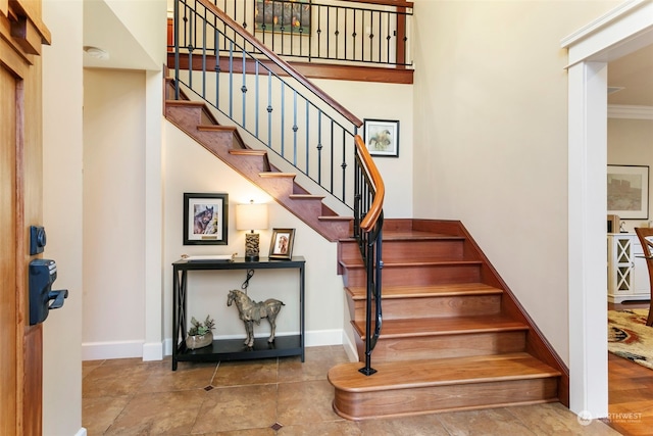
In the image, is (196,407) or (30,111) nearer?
(30,111)

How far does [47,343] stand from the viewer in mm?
1352

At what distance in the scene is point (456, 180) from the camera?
3.20 meters

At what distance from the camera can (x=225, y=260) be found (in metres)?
2.58

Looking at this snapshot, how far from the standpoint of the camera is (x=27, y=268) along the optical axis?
104 cm

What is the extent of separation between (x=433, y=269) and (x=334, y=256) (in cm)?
86

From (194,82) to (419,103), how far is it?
2652 millimetres

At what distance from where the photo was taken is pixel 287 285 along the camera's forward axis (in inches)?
114

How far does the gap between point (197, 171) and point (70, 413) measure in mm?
1828

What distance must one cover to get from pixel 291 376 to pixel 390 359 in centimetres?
74

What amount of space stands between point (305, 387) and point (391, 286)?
1015 mm

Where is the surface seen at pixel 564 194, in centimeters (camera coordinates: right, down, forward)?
(143, -14, 196)

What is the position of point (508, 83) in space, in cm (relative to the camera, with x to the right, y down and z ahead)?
(137, -101, 245)

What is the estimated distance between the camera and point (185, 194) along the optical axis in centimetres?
276

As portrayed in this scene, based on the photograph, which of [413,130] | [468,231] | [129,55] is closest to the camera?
[129,55]

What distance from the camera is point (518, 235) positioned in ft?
7.74

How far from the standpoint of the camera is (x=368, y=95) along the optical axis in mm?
4055

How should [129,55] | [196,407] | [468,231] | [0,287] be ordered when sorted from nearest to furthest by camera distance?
[0,287] → [196,407] → [129,55] → [468,231]

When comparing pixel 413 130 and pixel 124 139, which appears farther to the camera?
pixel 413 130

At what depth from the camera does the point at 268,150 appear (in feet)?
12.7

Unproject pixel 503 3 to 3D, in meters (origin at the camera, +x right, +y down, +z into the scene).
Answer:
(1.35, -1.64, 2.49)

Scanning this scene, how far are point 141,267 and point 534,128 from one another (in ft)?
10.4
